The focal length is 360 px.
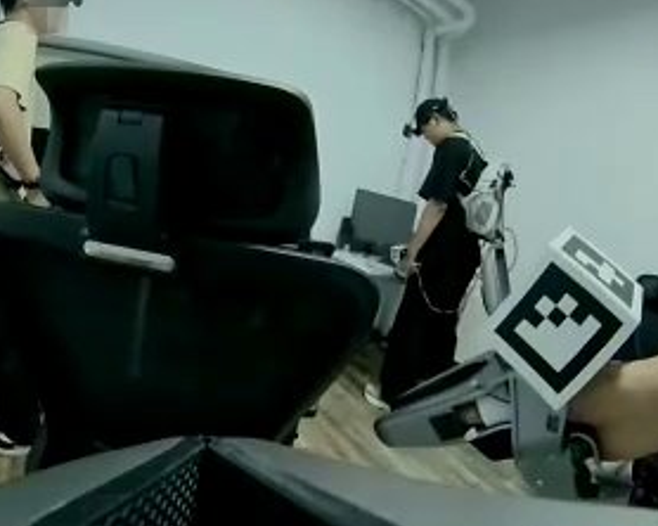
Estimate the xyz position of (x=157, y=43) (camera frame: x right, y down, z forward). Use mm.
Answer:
(-956, -1359, 1790)

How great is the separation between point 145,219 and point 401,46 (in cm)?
325.7

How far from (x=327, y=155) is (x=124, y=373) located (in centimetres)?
246.8

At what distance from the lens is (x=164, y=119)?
251 mm

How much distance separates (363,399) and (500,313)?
2.239 meters

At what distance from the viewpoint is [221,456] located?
94 millimetres

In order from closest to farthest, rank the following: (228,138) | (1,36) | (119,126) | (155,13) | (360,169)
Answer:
(119,126) < (228,138) < (1,36) < (155,13) < (360,169)

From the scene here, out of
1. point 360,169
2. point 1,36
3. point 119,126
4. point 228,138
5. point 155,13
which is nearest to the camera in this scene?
point 119,126

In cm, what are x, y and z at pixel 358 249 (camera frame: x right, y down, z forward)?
(22.4, -9.7, 277.5)

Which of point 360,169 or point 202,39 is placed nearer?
point 202,39

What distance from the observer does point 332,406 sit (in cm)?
207.0

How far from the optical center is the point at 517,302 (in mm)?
206

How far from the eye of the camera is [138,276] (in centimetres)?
34.1

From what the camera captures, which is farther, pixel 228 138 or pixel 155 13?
pixel 155 13

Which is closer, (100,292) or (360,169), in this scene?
(100,292)

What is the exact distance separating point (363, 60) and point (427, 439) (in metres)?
2.960

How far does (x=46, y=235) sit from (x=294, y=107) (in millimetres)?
290

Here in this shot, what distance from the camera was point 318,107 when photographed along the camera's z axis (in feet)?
8.310

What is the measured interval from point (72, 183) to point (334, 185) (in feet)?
8.230

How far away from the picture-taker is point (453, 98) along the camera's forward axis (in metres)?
3.142

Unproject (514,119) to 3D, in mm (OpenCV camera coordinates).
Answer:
(1483, -1076, 2722)

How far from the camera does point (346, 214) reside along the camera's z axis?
2.892m

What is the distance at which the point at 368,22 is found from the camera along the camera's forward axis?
261.7cm
